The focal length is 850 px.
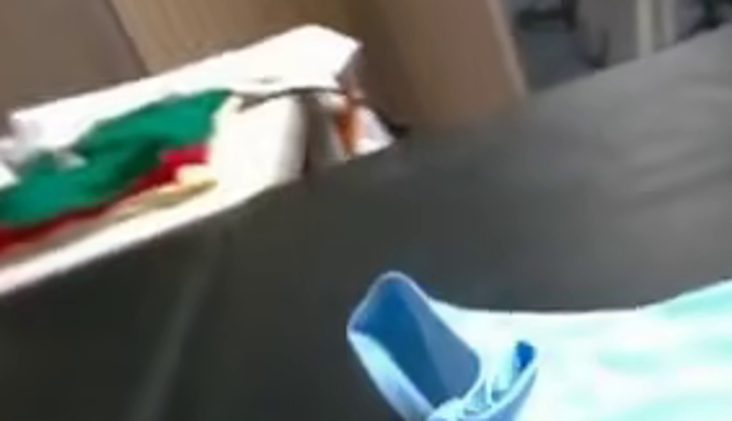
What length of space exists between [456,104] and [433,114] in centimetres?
15.9

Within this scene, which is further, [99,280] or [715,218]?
[99,280]

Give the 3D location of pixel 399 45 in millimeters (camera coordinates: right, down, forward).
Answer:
(78, -359, 1890)

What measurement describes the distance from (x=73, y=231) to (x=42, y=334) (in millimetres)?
154

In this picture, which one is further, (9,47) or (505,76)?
(9,47)

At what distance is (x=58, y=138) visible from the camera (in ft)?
2.630

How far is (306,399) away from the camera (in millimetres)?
366

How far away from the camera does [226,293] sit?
49.4 cm

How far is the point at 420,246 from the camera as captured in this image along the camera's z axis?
1.474ft

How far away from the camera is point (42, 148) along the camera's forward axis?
0.795 metres

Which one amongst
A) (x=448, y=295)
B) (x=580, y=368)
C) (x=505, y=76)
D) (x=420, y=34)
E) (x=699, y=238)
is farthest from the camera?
(x=420, y=34)

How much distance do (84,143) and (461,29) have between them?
93.9 cm

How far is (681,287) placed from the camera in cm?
33.0

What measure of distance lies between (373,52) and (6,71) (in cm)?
77.8

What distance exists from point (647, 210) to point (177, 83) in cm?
65.3

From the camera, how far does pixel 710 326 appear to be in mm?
286

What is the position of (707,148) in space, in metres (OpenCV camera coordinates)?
(0.174, -0.031, 0.421)

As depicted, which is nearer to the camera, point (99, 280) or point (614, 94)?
point (614, 94)

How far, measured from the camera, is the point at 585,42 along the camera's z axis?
3160 mm

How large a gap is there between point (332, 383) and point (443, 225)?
127 millimetres

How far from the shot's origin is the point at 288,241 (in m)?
0.523

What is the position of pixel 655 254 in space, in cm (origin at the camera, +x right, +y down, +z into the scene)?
(12.5, 1.9, 35.7)

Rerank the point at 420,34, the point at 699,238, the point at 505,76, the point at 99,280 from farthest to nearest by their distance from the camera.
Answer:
1. the point at 420,34
2. the point at 505,76
3. the point at 99,280
4. the point at 699,238
